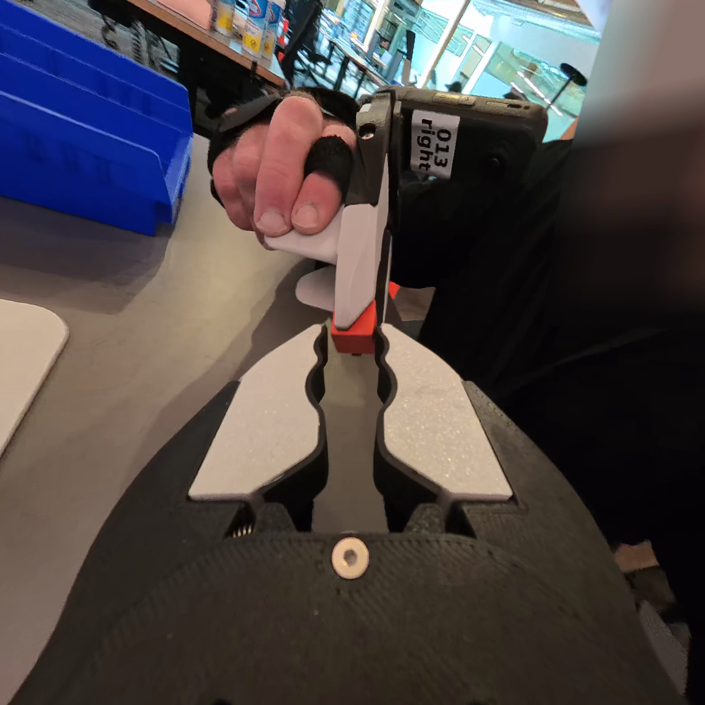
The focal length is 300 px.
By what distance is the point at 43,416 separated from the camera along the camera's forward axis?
0.203 m

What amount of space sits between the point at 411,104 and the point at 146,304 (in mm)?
282

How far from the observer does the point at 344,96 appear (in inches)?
7.08

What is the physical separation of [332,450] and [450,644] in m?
0.256

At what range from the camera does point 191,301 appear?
12.45 inches

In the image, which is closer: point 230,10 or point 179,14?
point 179,14

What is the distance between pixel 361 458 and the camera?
0.976ft

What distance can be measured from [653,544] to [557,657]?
13.93 inches

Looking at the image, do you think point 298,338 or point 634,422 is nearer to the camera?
point 298,338

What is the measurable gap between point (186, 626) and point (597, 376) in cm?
34.2

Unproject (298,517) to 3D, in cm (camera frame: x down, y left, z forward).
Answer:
(13.2, 4.3, 23.7)

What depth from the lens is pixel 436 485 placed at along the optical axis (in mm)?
64

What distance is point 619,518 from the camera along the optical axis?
27.0cm

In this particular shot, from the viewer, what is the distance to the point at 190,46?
120.3 cm

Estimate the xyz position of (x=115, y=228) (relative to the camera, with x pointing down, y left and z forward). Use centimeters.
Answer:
(-13.7, 26.3, 32.8)

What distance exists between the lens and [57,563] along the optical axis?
0.548 ft

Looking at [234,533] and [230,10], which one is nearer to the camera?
[234,533]
